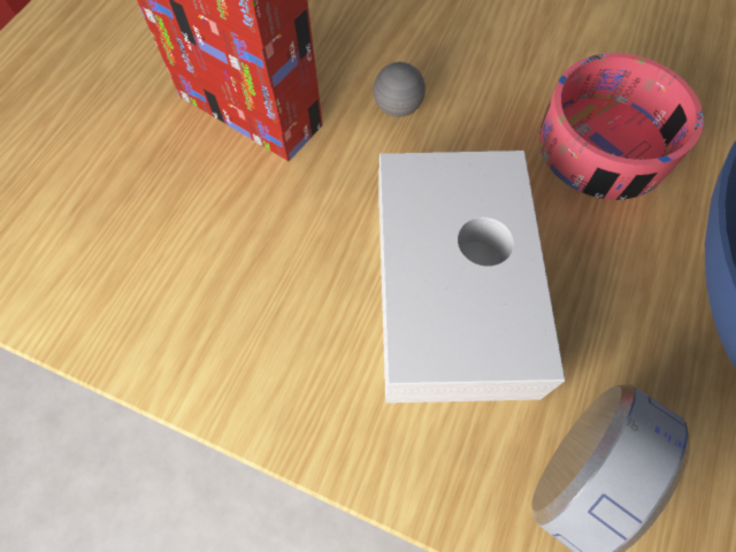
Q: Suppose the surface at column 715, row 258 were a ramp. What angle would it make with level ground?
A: 74°
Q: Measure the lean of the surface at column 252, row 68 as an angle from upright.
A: 0°
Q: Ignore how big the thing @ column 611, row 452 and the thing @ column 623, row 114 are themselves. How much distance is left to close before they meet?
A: 15.0 cm
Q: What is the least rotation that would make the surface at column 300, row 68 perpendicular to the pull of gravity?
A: 90°
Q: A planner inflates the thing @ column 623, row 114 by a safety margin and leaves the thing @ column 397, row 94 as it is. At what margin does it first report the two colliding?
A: 9.1 cm
